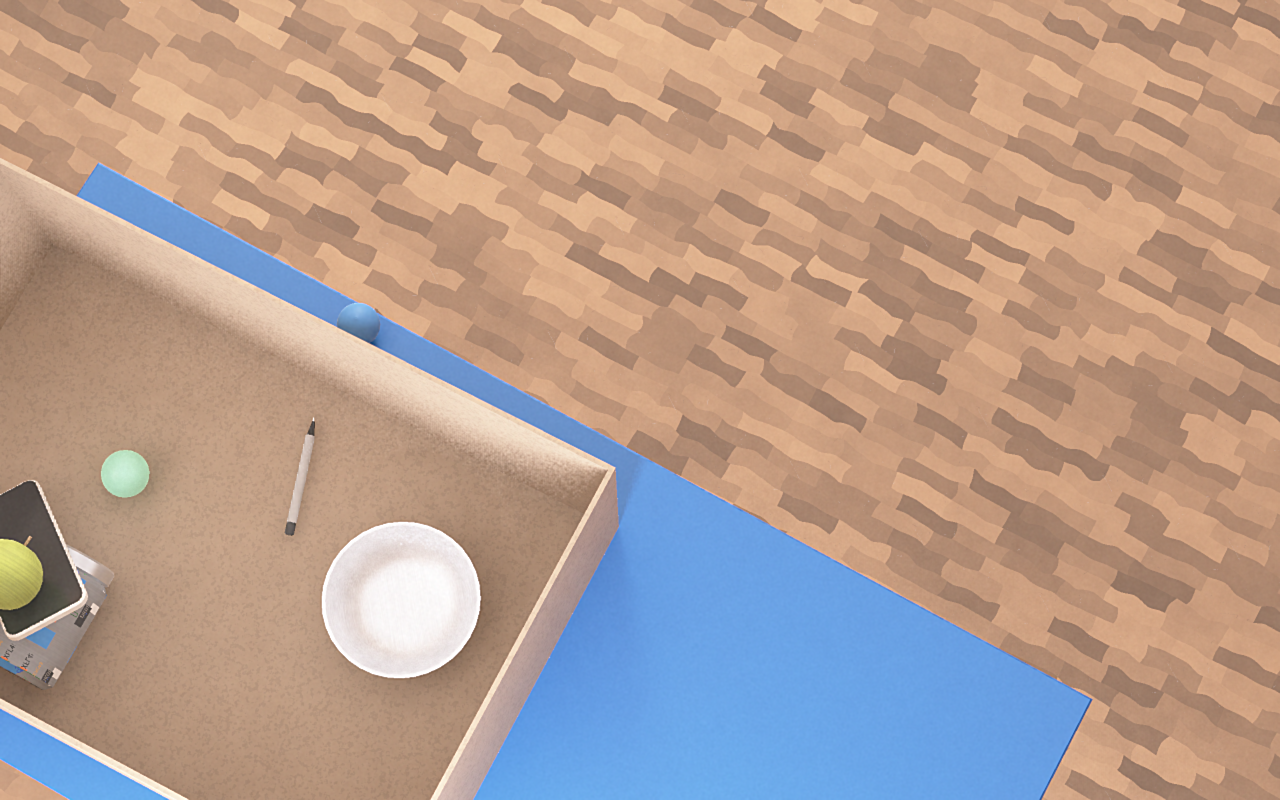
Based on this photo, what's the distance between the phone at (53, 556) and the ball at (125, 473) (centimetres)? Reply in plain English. The distance of the phone at (53, 556) from the ball at (125, 473) is about 11 cm.
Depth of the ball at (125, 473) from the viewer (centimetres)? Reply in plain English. The depth at the ball at (125, 473) is 219 cm.
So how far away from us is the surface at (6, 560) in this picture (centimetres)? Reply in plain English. The surface at (6, 560) is at a depth of 207 cm.
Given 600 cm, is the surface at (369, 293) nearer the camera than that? Yes
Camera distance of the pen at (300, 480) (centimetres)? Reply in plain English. The camera sees the pen at (300, 480) at a depth of 223 cm.
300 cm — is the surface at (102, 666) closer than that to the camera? Yes
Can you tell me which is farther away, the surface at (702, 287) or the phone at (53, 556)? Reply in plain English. Of the surface at (702, 287) and the phone at (53, 556), the more distant from the viewpoint is the surface at (702, 287).
